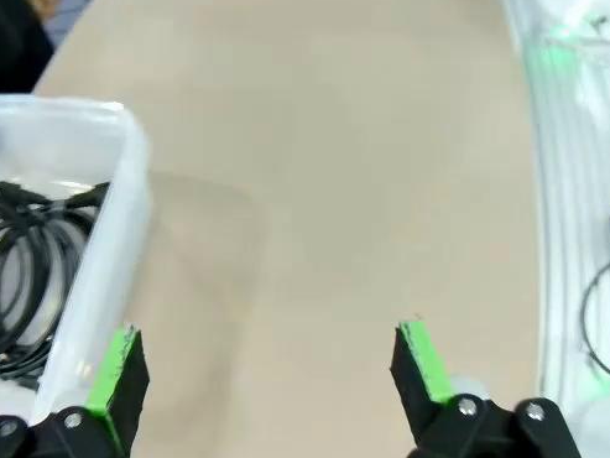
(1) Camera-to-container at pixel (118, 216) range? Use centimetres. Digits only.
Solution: 29.3
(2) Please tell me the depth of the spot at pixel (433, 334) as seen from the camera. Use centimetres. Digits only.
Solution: 36.7
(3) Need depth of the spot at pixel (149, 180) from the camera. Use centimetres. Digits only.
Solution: 42.2
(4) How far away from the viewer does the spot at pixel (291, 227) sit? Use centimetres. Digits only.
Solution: 40.4
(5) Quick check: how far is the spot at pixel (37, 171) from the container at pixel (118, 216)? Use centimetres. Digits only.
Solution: 18.1
